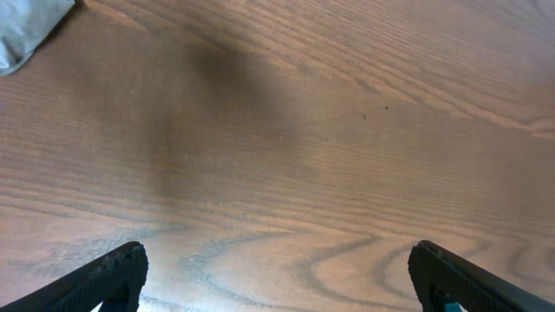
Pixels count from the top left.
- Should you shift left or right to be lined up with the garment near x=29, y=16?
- left
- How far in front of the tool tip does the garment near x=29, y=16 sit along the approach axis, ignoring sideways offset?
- 6.2 in
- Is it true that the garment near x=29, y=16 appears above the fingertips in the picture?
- yes
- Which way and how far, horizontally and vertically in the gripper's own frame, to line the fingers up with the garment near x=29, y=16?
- 7.2 in left / 2.9 in up
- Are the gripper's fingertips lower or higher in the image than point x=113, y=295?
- higher
